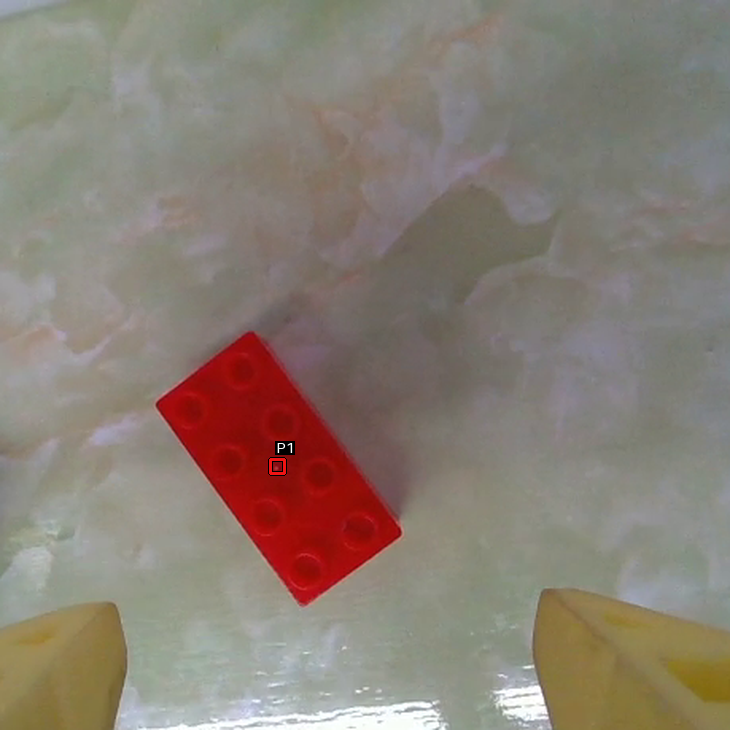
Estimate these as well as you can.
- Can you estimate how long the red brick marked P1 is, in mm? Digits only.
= 63
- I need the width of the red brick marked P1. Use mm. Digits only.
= 32
